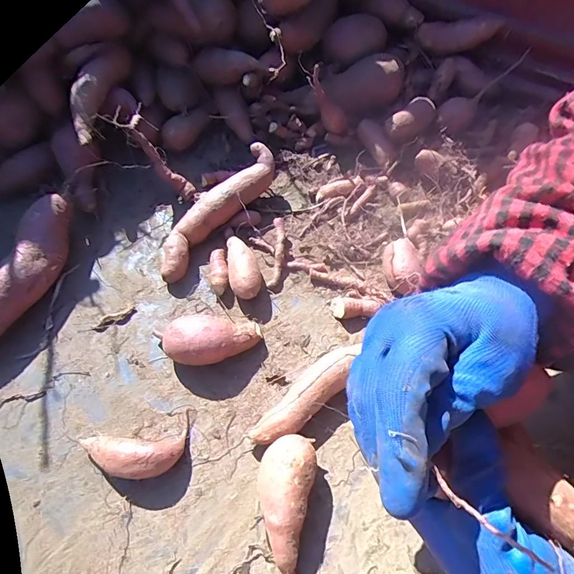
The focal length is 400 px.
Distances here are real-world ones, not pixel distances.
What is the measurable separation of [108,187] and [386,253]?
358 mm

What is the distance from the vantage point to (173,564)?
1.067 feet

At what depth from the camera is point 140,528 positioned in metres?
0.338

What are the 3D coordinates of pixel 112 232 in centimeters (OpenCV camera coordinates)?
(-21.9, -6.9, 49.8)

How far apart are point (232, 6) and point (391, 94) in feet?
0.802

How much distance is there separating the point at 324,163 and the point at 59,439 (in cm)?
44.2

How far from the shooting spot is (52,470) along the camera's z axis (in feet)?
1.166

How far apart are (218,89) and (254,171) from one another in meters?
0.149

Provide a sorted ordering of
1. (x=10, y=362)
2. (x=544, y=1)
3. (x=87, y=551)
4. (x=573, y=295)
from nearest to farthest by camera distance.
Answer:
(x=573, y=295), (x=87, y=551), (x=10, y=362), (x=544, y=1)

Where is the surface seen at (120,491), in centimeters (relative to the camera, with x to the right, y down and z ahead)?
(-14.7, 18.0, 34.9)

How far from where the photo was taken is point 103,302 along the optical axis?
0.444 m

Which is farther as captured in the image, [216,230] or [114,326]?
[216,230]

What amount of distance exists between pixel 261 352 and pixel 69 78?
0.406 m

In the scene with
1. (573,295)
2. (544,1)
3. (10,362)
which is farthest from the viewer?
(544,1)

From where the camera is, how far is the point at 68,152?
1.579 ft

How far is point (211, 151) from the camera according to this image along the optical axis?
21.79 inches

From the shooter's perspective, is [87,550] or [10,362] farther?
[10,362]

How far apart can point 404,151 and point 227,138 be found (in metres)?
0.243

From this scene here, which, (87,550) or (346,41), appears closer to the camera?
(87,550)

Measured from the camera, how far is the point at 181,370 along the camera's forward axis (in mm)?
407

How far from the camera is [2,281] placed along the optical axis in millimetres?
394

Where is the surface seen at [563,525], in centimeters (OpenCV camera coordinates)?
(15.5, 13.4, 22.2)

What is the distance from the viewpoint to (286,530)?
1.009 feet
